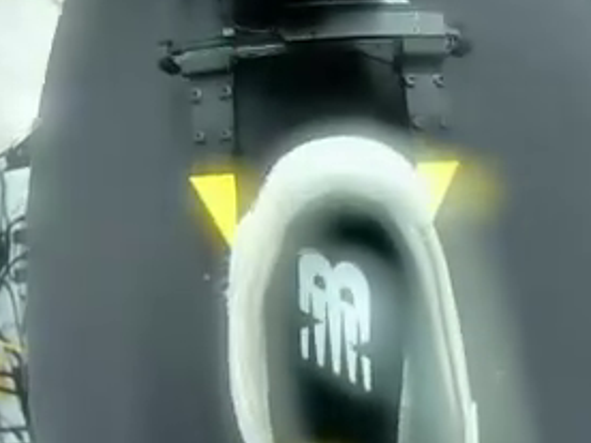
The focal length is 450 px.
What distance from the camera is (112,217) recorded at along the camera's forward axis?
9.24 inches

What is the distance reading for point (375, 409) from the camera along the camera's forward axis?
17.7cm

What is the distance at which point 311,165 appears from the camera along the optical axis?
0.396 feet

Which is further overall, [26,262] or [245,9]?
[26,262]

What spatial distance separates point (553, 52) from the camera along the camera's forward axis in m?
0.253

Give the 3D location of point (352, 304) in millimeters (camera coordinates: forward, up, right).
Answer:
(183, -34, 23)

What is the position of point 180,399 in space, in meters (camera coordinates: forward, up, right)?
(0.215, -0.090, -0.060)

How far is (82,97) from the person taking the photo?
25.0 cm

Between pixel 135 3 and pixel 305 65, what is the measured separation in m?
0.125

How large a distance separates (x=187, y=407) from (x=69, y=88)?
0.670 feet

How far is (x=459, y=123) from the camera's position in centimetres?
24.2

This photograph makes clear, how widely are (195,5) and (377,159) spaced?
20.4 cm

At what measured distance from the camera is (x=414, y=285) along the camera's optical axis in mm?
162

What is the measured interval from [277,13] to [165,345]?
17.2cm

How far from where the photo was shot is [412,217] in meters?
0.137

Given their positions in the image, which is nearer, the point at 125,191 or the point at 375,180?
the point at 375,180

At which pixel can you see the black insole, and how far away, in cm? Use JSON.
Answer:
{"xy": [341, 322], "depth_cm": 18.2}

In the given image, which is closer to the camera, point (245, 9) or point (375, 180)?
point (375, 180)
